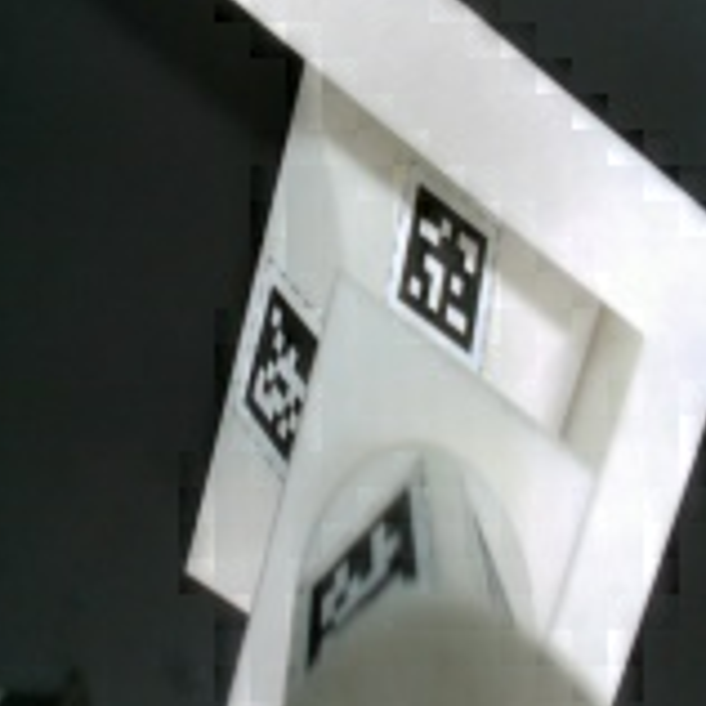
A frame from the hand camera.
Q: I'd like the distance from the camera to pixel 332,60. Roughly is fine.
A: About 15cm from the camera.
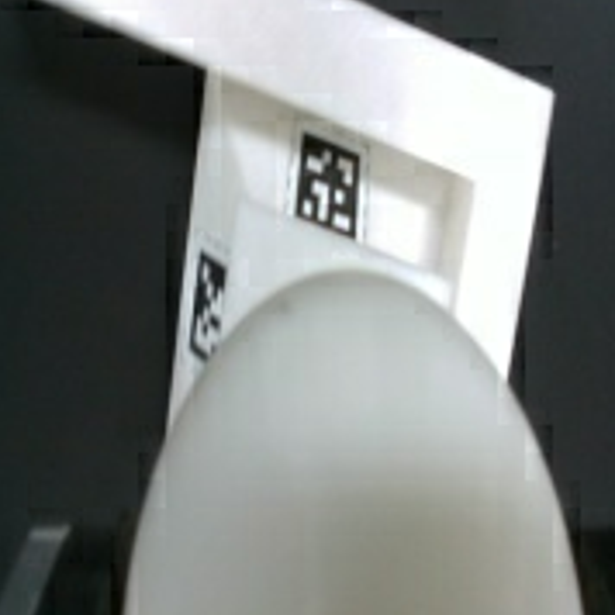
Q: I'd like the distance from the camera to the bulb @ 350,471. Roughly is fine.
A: About 7cm from the camera.
